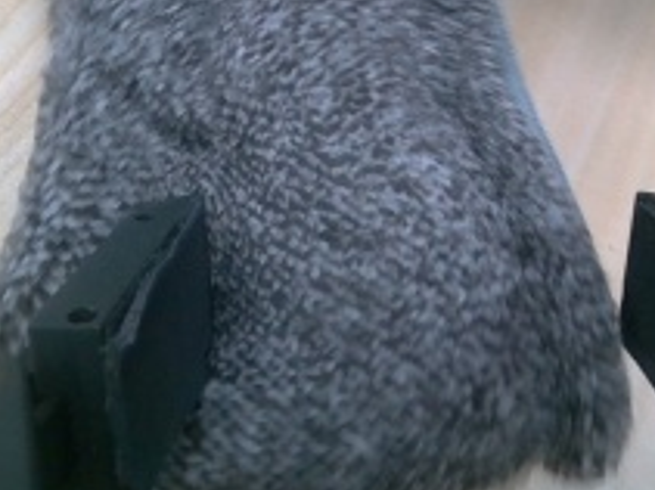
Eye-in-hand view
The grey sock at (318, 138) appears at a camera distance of 9.2cm.
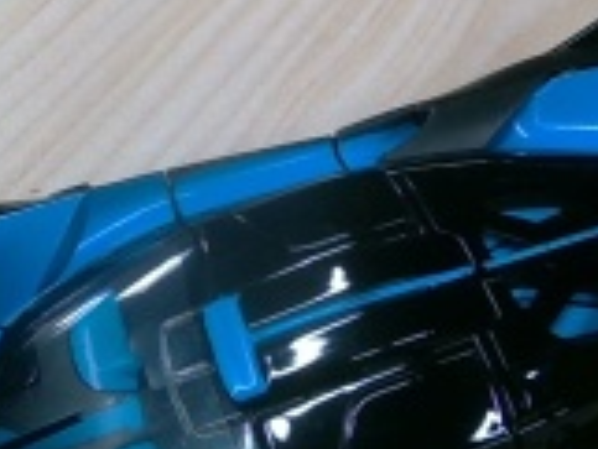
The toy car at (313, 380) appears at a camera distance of 8.6cm.
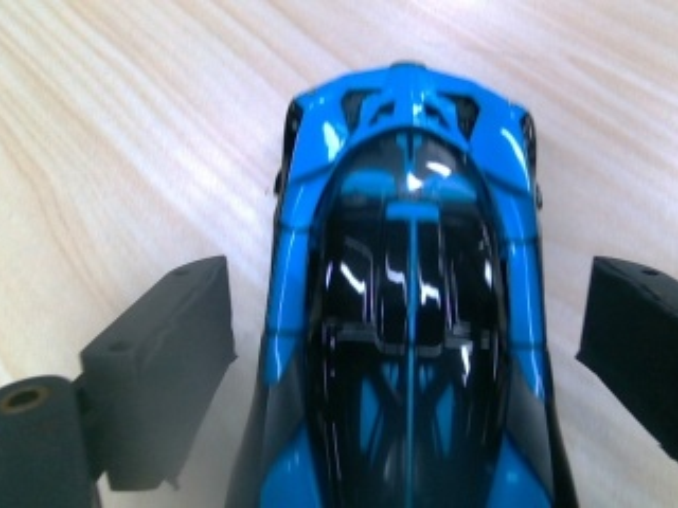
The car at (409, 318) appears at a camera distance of 7.6cm.
